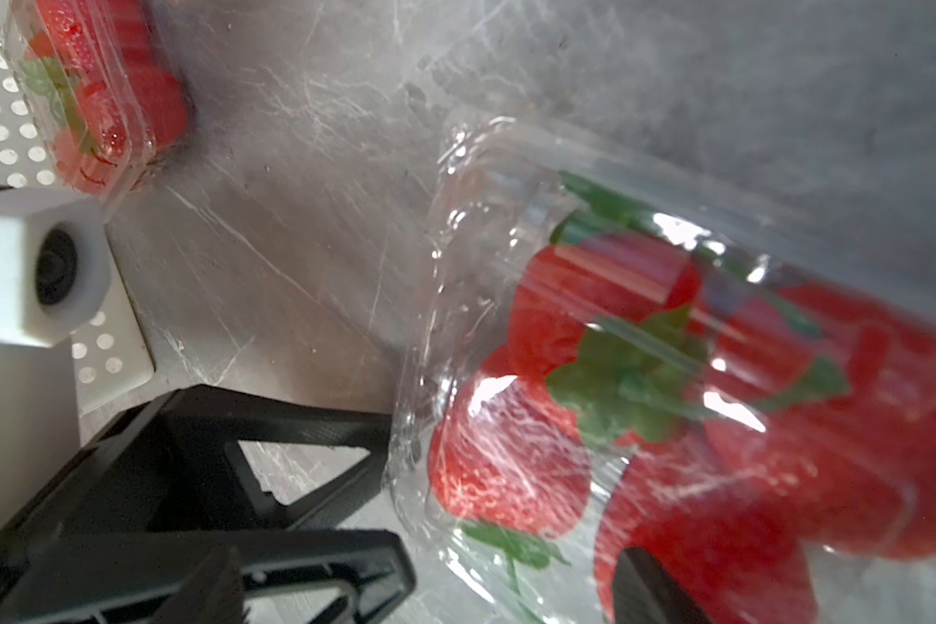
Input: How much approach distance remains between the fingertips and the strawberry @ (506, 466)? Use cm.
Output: 2.8 centimetres
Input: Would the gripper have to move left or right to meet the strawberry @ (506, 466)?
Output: right
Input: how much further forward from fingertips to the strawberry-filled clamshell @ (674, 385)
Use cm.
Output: 1.4 centimetres
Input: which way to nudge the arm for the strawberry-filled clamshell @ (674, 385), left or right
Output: right
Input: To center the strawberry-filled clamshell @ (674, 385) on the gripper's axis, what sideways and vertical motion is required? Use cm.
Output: 4.2 centimetres right; 2.8 centimetres up
